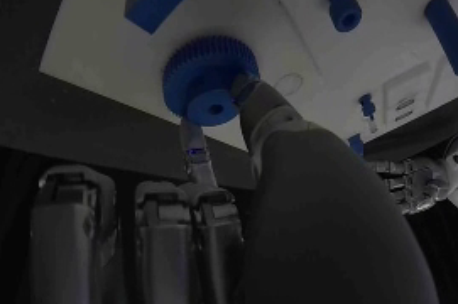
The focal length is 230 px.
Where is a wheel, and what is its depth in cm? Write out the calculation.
Position in the image: (210, 75)
Opposite edges: (185, 117), (229, 38)
Size in the image = √((229 - 185)² + (117 - 38)²) = 90 px
Actual size ≈ 4.6 cm
Depth = focal length × actual size / size in the image = 230 × 4.6 / 90 = 11.8 cm
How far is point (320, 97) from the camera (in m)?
0.20
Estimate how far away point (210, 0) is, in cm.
9.6
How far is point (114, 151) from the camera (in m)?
0.19
